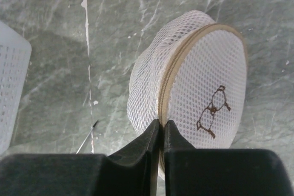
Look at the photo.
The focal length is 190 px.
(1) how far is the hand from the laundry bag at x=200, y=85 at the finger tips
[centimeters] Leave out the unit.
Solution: 4.7
